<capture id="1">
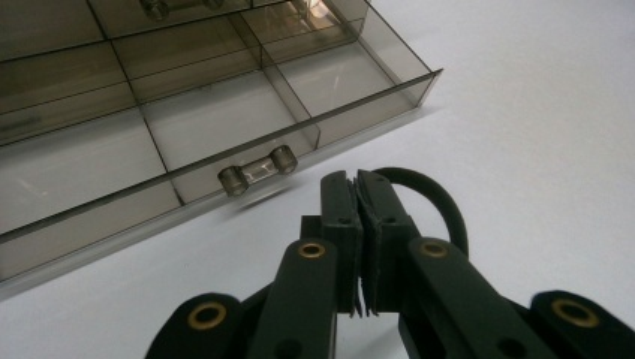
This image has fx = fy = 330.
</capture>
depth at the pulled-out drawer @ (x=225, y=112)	0.182 meters
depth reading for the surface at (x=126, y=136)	0.167 meters
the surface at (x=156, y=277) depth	0.135 meters
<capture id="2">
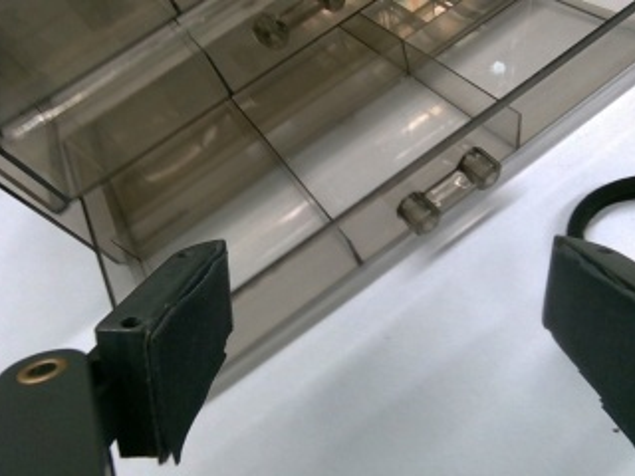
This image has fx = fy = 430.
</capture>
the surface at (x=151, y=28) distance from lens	0.141 meters
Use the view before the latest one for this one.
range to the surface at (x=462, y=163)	0.186 meters
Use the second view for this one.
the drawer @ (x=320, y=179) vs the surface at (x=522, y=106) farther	the drawer @ (x=320, y=179)
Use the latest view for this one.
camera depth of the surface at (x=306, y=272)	0.136 meters
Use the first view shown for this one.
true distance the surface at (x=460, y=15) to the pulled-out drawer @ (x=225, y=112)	0.210 meters
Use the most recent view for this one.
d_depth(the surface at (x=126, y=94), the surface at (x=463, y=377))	0.029 meters
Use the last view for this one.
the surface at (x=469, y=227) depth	0.146 meters
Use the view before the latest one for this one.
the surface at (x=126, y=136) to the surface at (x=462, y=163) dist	0.183 meters
